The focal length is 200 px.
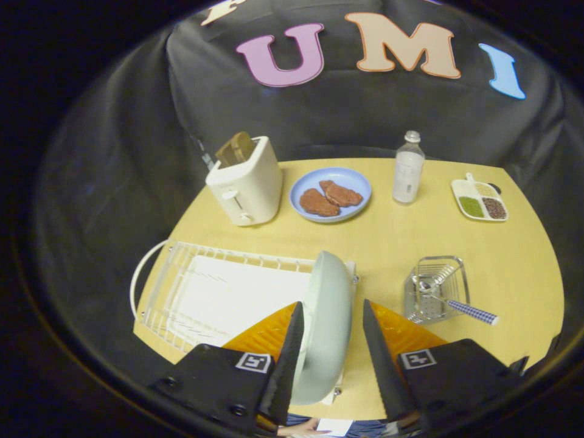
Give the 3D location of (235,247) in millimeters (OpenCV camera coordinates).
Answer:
(-145, 79, 487)

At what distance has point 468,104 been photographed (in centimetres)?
35.3

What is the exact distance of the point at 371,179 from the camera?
1.718 ft

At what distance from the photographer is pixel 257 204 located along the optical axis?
0.46m

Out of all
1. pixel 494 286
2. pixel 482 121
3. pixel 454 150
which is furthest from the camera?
pixel 454 150

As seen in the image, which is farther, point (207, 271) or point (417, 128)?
point (417, 128)

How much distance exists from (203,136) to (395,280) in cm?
99.7

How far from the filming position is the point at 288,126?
0.71 m

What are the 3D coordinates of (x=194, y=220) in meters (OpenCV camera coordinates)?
(-0.333, 0.002, 0.622)

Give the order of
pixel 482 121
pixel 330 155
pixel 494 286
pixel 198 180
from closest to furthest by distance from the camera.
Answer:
pixel 494 286, pixel 482 121, pixel 330 155, pixel 198 180

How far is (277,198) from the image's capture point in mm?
525

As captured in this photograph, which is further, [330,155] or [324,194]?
[330,155]

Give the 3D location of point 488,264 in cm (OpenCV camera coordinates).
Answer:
(39.3, 10.6, 24.6)

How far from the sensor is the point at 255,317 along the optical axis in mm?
337

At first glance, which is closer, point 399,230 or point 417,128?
point 399,230

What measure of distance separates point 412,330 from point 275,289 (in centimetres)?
32.2

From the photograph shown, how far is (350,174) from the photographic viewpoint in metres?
0.53

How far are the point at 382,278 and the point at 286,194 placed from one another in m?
0.37

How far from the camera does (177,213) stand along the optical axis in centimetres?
84.2

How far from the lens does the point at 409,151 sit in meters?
0.33

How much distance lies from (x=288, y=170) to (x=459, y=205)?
0.54 metres

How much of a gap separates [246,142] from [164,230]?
62.5 cm

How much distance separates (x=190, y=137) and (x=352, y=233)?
89.7 centimetres
